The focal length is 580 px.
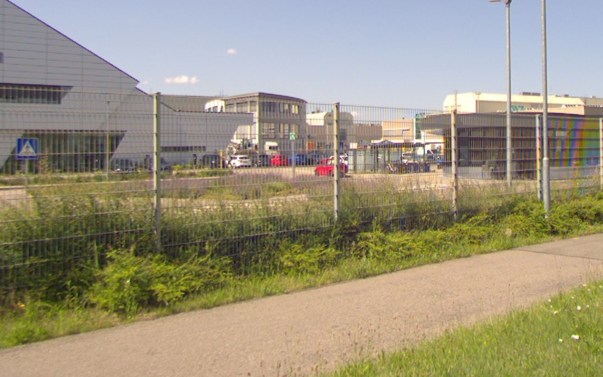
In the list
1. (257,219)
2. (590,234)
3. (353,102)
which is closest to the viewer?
(257,219)

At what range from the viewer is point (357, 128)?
8.11 metres

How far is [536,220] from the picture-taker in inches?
384

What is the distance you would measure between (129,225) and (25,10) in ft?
208

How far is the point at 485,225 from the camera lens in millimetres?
9051

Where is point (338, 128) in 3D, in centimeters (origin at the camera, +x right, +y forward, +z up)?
(52, 803, 81)

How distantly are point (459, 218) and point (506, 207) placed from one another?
1288mm

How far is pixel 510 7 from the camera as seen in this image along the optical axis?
45.3ft

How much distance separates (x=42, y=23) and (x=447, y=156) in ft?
205

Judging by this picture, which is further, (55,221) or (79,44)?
(79,44)

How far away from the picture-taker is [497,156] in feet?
33.2

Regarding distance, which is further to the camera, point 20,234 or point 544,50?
point 544,50

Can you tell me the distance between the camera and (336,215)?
8157 millimetres

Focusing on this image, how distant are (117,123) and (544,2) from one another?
6340cm

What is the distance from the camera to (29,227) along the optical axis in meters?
6.02

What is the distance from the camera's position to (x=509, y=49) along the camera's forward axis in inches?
549

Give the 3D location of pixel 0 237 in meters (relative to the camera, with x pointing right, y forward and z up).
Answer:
(-2.90, 6.16, -0.44)

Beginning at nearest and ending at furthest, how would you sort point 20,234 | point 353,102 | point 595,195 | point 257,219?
point 20,234, point 257,219, point 353,102, point 595,195

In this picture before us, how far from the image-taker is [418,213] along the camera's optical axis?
29.7 ft

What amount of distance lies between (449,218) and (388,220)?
55.1 inches

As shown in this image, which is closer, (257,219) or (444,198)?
(257,219)

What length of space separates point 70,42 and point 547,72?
62432 mm

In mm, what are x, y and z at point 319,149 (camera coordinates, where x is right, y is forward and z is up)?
(261, 7927, 502)
